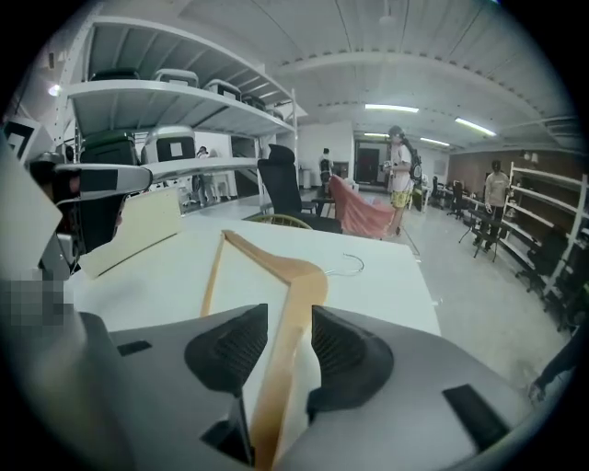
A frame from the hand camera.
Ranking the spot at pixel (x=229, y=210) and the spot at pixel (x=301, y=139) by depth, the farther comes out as the spot at pixel (x=301, y=139).
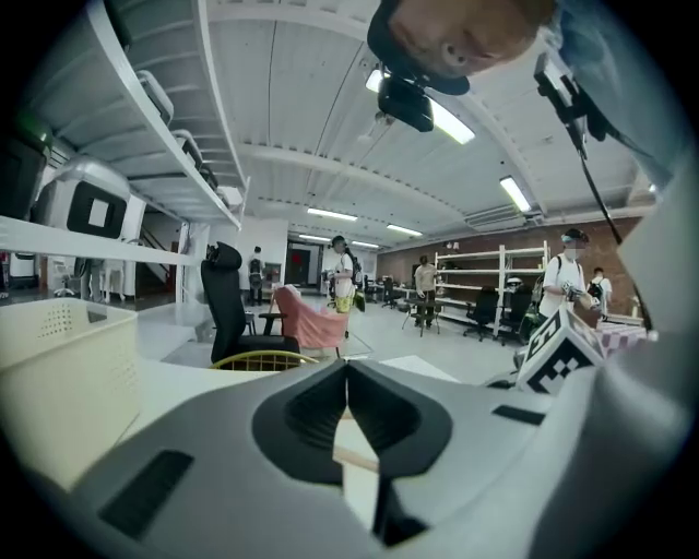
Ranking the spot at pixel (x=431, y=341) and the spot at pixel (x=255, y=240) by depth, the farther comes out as the spot at pixel (x=255, y=240).
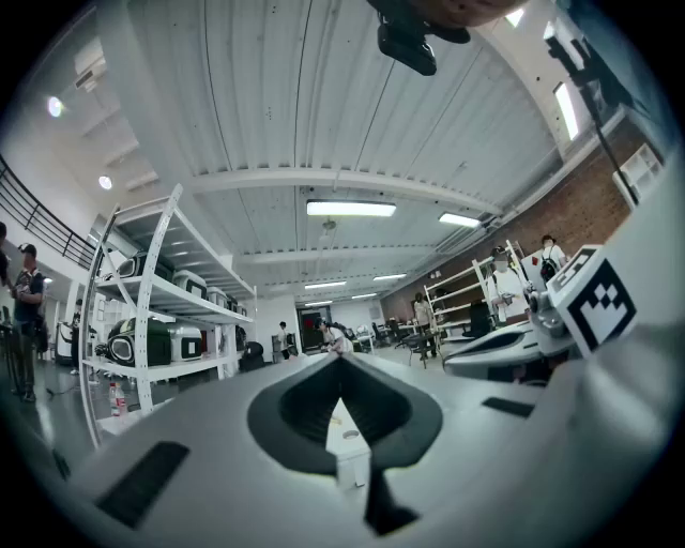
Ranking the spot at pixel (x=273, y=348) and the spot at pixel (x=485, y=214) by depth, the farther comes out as the spot at pixel (x=273, y=348).
